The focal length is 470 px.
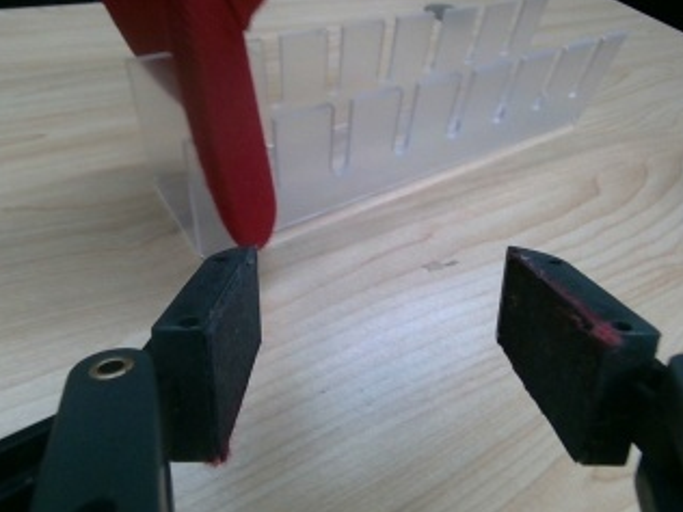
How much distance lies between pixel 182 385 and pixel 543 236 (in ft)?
0.86

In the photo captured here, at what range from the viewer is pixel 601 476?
195mm

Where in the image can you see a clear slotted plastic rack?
(418, 115)

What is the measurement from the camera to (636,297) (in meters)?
0.26

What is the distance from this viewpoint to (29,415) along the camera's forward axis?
179mm

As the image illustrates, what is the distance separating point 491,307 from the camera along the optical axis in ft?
0.81

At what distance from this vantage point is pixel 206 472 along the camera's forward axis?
0.590 feet

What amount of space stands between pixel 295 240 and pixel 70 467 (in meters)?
0.22

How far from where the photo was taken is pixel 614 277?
27.0cm

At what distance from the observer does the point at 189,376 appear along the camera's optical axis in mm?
72

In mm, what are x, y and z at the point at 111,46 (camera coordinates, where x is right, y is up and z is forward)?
(-192, 175, 385)

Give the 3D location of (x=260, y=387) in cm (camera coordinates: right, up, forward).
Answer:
(-3.6, -5.8, 20.5)

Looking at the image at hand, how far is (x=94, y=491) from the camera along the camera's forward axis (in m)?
0.05
